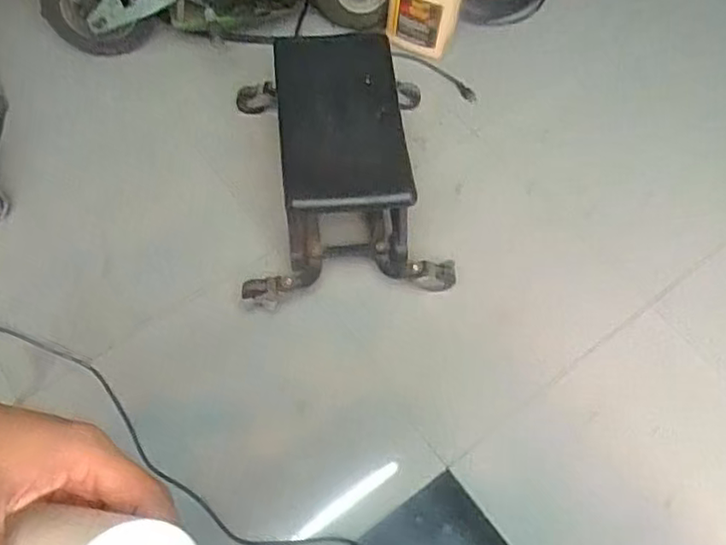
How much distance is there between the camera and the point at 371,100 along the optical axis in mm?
1343

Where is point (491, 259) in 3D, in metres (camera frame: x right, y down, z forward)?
(0.314, -0.032, 1.616)

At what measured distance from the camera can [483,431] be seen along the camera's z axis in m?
1.311

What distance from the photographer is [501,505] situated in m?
1.258

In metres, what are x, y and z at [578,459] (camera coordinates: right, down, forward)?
(0.417, 0.361, 1.280)

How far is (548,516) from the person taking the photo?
1.245 m

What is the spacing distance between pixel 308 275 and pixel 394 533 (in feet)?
1.690

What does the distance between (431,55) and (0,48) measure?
99.3cm

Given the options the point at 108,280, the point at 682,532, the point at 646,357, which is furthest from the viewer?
the point at 108,280

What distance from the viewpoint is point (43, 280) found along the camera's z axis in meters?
1.518

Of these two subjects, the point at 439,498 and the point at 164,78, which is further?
the point at 164,78

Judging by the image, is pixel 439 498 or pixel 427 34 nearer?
pixel 439 498

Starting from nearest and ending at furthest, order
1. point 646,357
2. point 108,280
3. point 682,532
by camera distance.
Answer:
1. point 682,532
2. point 646,357
3. point 108,280

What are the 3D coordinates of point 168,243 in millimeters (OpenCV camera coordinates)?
(-456, -69, 1553)

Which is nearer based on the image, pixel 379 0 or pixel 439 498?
pixel 439 498

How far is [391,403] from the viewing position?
1.333 meters

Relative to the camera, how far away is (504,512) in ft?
4.113

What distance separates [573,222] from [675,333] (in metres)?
0.337

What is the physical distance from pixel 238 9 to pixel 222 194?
1.339ft

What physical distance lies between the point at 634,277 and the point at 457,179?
0.468 m

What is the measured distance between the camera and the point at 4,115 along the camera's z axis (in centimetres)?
148.4

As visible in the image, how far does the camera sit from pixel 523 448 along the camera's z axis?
1.285 meters

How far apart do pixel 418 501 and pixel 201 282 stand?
66.8 cm
